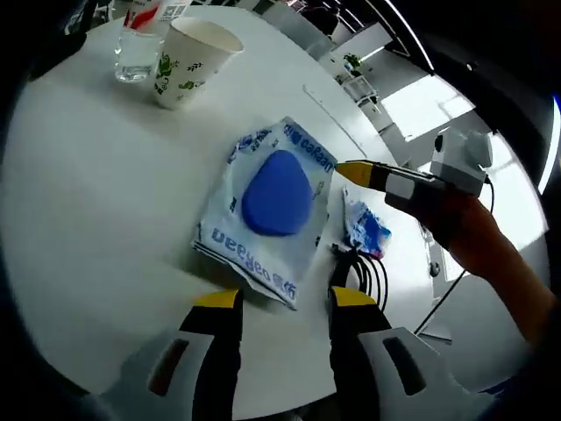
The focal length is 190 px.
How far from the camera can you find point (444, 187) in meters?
0.139

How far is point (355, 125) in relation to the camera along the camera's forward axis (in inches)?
23.94

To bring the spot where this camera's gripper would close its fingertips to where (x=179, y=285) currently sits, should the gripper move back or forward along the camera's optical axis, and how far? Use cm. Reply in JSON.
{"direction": "back", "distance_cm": 2.1}

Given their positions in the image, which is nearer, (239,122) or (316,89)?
(239,122)

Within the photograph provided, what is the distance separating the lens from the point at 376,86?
375.7cm

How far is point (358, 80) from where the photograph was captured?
247.4 cm

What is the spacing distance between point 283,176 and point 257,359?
0.181 meters

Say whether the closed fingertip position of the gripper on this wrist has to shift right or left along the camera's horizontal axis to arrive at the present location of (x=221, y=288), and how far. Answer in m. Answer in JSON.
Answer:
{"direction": "left", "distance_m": 0.046}

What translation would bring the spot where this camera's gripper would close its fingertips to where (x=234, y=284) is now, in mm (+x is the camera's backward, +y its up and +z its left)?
(-8, -8, 37)

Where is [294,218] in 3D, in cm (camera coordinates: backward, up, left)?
(-18.8, -1.0, -0.8)

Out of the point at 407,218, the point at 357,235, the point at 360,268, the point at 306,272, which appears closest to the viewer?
the point at 306,272

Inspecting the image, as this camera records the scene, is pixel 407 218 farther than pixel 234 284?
Yes

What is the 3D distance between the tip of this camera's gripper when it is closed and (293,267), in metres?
0.043

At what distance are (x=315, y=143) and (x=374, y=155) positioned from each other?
1.725ft

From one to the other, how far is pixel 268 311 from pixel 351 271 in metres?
0.159

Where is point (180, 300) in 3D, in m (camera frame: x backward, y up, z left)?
(-0.099, -0.062, 0.071)

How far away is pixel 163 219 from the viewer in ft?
0.363

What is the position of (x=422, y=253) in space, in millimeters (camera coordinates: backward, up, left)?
(-924, -279, -867)

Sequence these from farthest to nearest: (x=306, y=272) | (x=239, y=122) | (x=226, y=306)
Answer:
(x=239, y=122) → (x=306, y=272) → (x=226, y=306)

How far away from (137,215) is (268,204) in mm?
114

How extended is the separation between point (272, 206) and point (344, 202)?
16.7 centimetres

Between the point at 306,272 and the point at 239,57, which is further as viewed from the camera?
the point at 239,57

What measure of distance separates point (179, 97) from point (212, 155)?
0.219ft

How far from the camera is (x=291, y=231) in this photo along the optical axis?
18.0cm

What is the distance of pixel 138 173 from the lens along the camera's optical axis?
10.4cm

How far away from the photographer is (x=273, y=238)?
169mm

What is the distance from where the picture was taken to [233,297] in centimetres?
9.5
